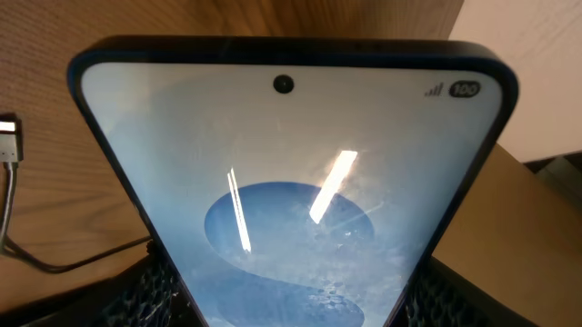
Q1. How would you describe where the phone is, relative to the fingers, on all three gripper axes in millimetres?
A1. 2 mm to the right, 49 mm up, 16 mm back.

